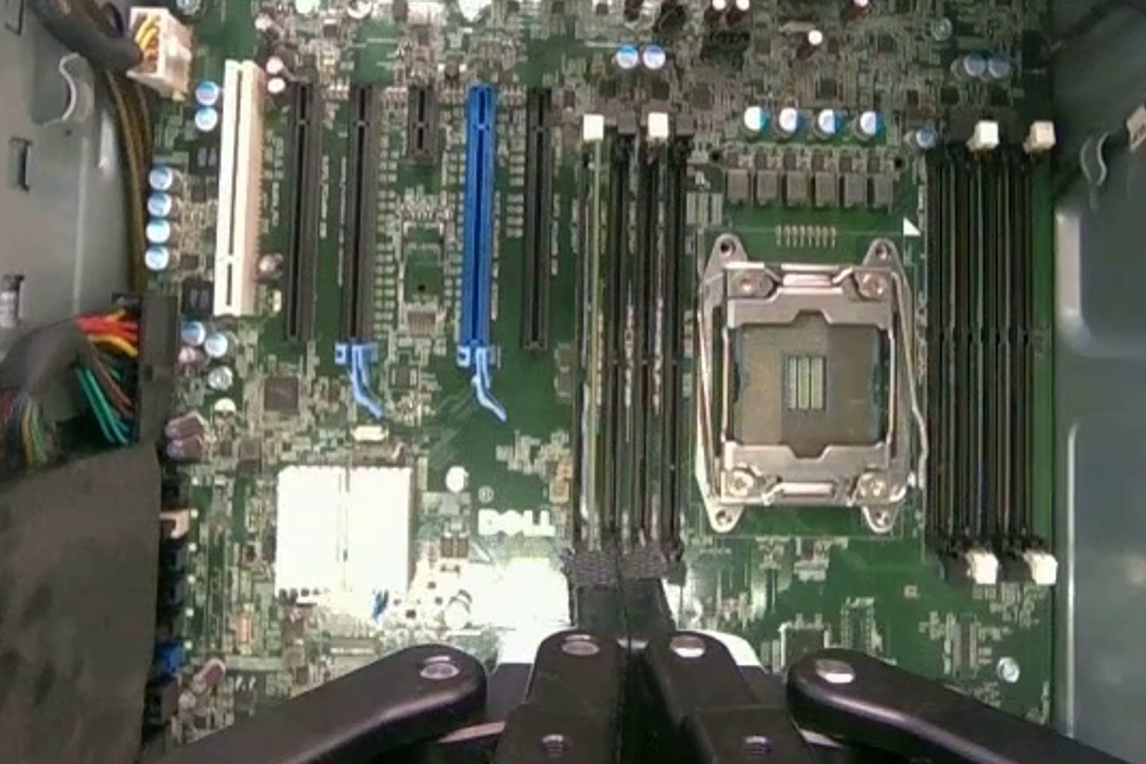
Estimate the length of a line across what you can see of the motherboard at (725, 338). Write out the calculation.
Real size: about 30.5 cm
Endpoints: (183, 350), (1047, 331)
Size in the image = sqrt((1047 - 183)^2 + (350 - 331)^2) = 864 px
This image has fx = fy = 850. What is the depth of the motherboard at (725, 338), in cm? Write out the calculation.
Depth = focal length * real size / size in the image = 850 * 30.5 / 864 = 30.0 cm
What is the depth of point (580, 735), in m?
0.08
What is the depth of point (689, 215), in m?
0.30
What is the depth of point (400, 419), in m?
0.30
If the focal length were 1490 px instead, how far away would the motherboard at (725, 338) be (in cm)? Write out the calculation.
Depth = focal length * real size / size in the image = 1490 * 30.5 / 864 = 52.6 cm
